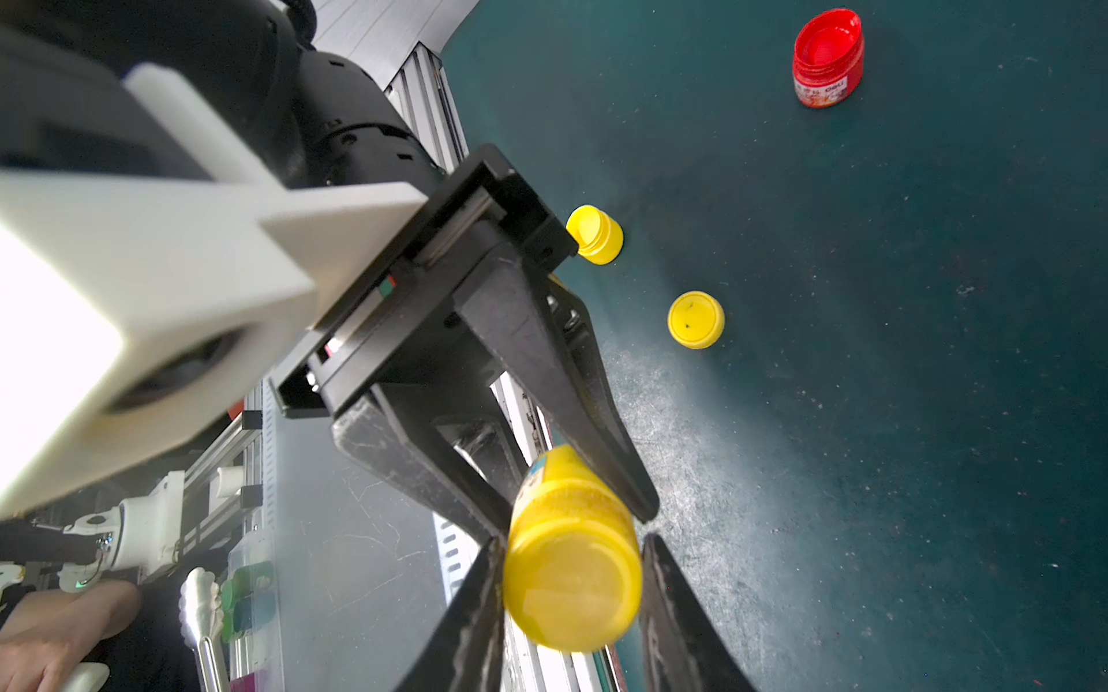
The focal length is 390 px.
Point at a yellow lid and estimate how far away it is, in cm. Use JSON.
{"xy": [694, 311], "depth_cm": 24.5}
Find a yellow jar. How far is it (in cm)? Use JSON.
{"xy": [575, 563], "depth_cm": 7.8}
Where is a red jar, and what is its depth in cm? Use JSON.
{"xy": [828, 51], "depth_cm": 20.7}
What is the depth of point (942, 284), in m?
0.190
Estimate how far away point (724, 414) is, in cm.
23.6
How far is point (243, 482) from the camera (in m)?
0.626
